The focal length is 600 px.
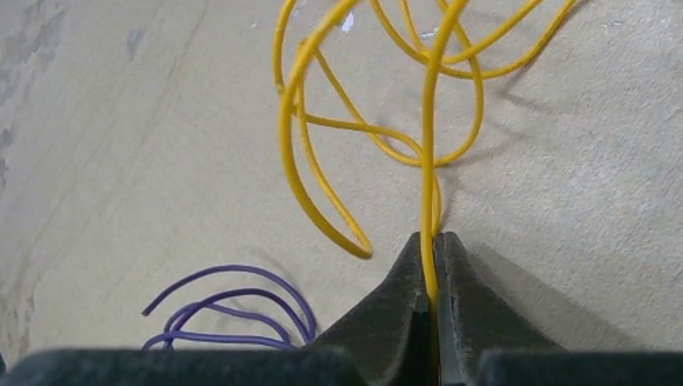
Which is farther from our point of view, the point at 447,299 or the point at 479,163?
the point at 479,163

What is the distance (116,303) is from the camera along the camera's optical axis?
0.886 feet

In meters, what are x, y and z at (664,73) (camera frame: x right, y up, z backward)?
(0.070, 0.026, -0.121)

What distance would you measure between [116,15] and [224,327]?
197 mm

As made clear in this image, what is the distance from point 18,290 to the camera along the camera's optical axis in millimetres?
347

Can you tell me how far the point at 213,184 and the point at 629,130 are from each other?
0.16 m

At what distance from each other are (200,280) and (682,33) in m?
0.18

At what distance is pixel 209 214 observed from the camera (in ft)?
0.77

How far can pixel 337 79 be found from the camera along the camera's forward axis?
0.648 feet

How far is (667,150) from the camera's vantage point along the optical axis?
117 mm

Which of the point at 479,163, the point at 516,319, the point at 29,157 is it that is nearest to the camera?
the point at 516,319

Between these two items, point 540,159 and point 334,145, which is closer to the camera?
point 540,159

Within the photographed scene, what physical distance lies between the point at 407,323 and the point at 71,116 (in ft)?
1.00

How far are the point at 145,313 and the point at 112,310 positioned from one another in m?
0.03

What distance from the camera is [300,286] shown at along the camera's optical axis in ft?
0.63

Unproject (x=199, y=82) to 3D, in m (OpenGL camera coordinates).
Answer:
(-0.057, 0.046, -0.259)

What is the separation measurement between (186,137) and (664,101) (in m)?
0.19

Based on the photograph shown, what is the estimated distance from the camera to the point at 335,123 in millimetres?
191

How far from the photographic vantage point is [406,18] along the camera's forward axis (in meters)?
0.18

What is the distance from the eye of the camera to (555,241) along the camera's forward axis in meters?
0.13

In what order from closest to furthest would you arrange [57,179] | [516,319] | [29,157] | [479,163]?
[516,319]
[479,163]
[57,179]
[29,157]

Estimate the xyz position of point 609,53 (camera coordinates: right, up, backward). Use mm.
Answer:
(62, 33, -131)

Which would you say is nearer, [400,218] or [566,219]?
[566,219]
